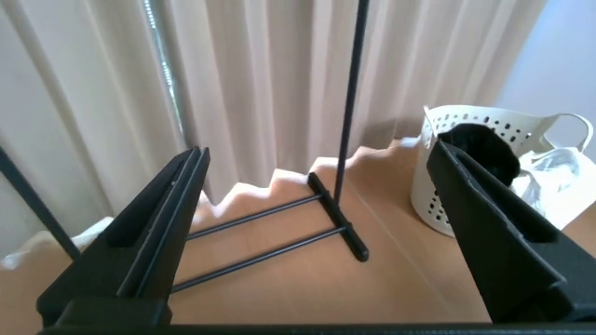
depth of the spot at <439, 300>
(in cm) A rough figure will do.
approximately 88 centimeters
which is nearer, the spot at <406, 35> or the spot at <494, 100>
the spot at <406, 35>
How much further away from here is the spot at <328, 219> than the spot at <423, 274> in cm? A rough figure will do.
approximately 15 centimeters
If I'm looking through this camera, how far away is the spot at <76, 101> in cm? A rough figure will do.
approximately 72 centimeters
